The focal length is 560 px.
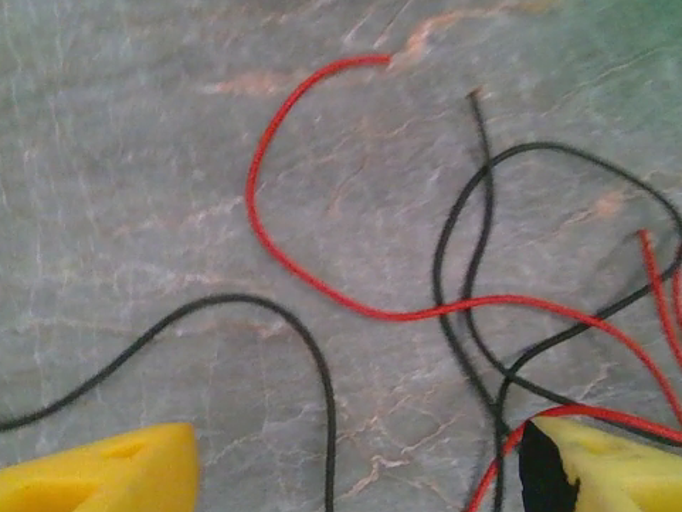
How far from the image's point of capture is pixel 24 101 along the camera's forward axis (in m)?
0.219

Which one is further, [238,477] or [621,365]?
[621,365]

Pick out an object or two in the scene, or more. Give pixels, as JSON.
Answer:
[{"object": "black wire", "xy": [270, 307]}, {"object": "red wire", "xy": [253, 202]}]

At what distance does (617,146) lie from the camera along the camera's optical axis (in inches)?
10.00

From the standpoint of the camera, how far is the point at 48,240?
213 mm

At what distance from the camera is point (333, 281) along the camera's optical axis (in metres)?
0.227

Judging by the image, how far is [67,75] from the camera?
0.223 meters

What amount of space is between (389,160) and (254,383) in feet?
0.350

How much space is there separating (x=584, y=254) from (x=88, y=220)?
20.8 cm

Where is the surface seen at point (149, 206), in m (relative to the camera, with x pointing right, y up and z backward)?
(-0.076, 0.020, -0.221)

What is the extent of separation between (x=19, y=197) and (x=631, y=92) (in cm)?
27.1

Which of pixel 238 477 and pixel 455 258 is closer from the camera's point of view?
pixel 238 477

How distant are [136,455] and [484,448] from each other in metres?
0.178

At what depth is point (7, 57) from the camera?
0.724 ft

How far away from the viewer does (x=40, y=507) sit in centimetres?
7.5

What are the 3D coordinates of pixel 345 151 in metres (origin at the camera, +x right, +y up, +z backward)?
(0.002, 0.044, -0.235)

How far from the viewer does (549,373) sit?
23.4cm
